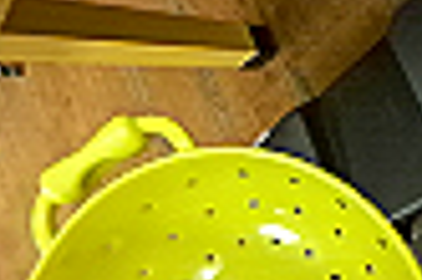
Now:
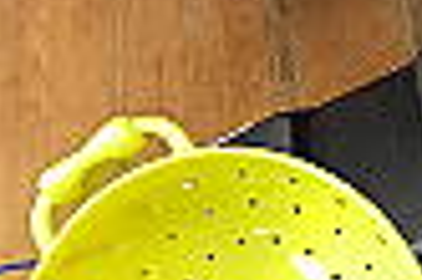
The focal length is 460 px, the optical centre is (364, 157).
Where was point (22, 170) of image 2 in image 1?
hidden
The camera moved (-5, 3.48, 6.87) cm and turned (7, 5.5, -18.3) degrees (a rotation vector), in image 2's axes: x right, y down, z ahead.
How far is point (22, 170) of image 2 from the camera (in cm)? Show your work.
Match in image 1: hidden, so can't triangulate
Estimated depth: about 146.8 cm
